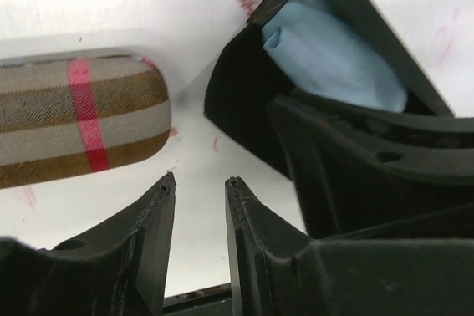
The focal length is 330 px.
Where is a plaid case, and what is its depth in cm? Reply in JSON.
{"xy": [38, 121], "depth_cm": 15.1}
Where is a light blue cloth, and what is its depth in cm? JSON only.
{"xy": [328, 61], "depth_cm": 19.8}
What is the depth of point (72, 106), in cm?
15.2
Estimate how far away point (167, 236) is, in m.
0.132
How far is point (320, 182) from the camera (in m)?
0.162
